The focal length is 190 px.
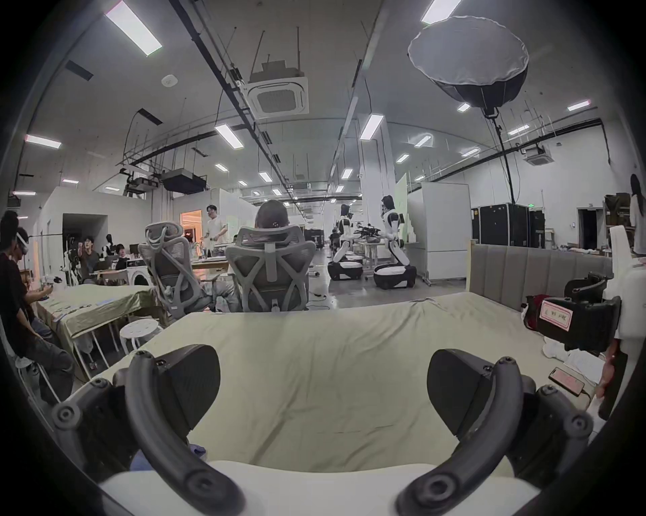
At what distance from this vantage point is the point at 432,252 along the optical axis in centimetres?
296.4

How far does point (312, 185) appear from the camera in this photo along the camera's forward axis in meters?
8.595

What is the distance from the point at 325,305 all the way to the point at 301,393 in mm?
2054

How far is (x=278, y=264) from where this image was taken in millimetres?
1024

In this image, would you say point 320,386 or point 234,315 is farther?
point 234,315

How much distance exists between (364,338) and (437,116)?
7.562 m

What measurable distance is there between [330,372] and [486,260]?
1154 mm

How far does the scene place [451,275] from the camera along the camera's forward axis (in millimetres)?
2962

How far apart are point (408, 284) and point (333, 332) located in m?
2.476

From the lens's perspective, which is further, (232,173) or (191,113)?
(232,173)

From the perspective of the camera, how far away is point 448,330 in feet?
2.328

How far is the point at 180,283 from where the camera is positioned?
4.119ft

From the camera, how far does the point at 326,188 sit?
854.0cm

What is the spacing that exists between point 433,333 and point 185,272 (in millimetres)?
1669

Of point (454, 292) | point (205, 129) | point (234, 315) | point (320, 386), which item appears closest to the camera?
point (320, 386)

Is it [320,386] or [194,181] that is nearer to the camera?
[320,386]

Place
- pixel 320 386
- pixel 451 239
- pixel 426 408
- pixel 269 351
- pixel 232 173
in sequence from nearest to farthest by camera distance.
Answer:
pixel 426 408 → pixel 320 386 → pixel 269 351 → pixel 451 239 → pixel 232 173

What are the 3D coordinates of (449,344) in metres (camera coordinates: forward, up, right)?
(0.601, -0.340, 0.494)

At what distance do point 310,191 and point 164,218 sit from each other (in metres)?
6.423

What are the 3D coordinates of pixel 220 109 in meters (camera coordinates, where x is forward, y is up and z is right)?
(3.748, 4.159, -2.860)

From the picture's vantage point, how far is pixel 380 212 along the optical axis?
19.224ft

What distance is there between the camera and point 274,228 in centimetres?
101.8

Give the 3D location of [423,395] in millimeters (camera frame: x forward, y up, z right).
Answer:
(392, -378, 275)
